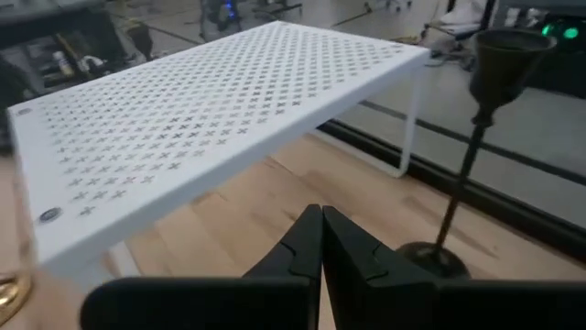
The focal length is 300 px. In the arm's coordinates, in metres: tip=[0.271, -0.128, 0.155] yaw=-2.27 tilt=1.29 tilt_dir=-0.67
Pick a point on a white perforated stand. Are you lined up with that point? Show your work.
White perforated stand: at (133, 140)
Going straight down, the gripper lands at: (325, 246)
Gap right in the image ≈ -0.122 m
Gap up in the image ≈ 0.097 m
Image right, in the arm's axes = (cos(yaw), sin(yaw)) = (cos(-2.27), sin(-2.27)) = (-0.644, -0.765)
Image up, in the arm's axes = (-sin(yaw), cos(yaw)) = (0.765, -0.644)
Move = gap right * image right + gap up * image up = -0.122 * (-0.644, -0.765) + 0.097 * (0.765, -0.644) = (0.153, 0.031) m
Goal = tip + move = (0.271, -0.128) + (0.153, 0.031) = (0.424, -0.097) m
Distance to move = sqrt(0.153^2 + 0.031^2) = 0.156 m
Lined up (within 0.02 m)? 0.156 >= 0.02, so no
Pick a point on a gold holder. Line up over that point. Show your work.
Gold holder: at (16, 297)
Going straight down, the gripper lands at: (325, 246)
Gap right in the image ≈ -0.303 m
Gap up in the image ≈ 0.080 m, ignoring height (the point only appears below the landing spot because of the viewpoint)
Image right, in the arm's axes = (cos(yaw), sin(yaw)) = (cos(-2.27), sin(-2.27)) = (-0.644, -0.765)
Image up, in the arm's axes = (-sin(yaw), cos(yaw)) = (0.765, -0.644)
Move = gap right * image right + gap up * image up = -0.303 * (-0.644, -0.765) + 0.080 * (0.765, -0.644) = (0.256, 0.180) m
Goal = tip + move = (0.271, -0.128) + (0.256, 0.180) = (0.527, 0.052) m
Distance to move = sqrt(0.256^2 + 0.180^2) = 0.313 m
Lined up to begin with (within 0.02 m)? 0.313 >= 0.02, so no
